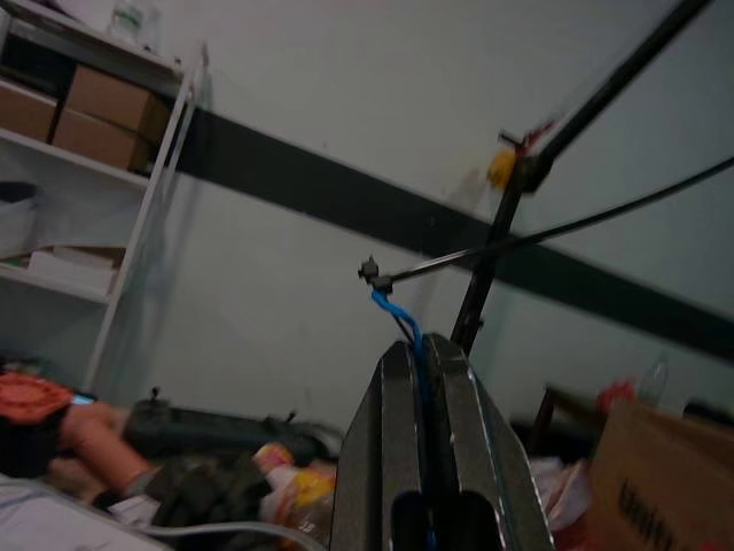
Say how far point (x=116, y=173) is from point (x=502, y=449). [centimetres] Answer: 124.8 centimetres
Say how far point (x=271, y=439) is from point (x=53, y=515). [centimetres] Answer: 27.0 centimetres
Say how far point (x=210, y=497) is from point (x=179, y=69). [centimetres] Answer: 119.4 centimetres
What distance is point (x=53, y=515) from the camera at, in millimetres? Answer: 250 millimetres
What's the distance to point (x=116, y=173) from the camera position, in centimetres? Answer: 110.1 centimetres
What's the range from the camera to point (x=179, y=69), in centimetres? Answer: 120.1 centimetres
